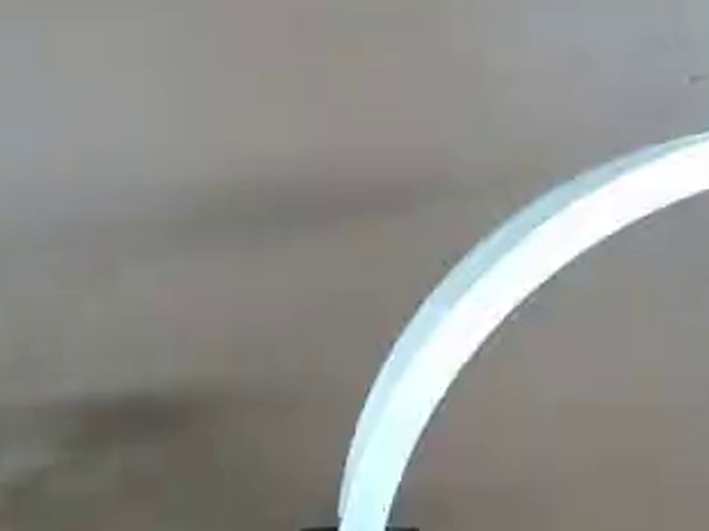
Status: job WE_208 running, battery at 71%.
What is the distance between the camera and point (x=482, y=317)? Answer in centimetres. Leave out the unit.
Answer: 13.1
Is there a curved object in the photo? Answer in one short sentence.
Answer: Yes, a curved band arcs across the right side.
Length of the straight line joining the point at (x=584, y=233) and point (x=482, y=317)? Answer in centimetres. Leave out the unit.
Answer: 2.0
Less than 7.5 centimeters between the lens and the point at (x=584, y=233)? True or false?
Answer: false
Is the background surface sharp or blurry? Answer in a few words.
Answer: It is blurry.
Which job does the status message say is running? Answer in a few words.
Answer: WE_208
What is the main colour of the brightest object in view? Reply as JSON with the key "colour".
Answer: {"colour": "white"}
